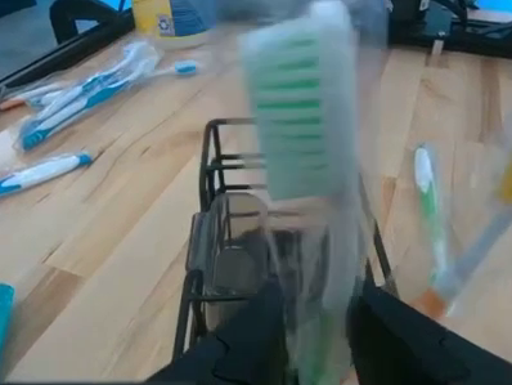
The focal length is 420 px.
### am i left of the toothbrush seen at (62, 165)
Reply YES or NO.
NO

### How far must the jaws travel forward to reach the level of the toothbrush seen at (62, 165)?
24.5 cm

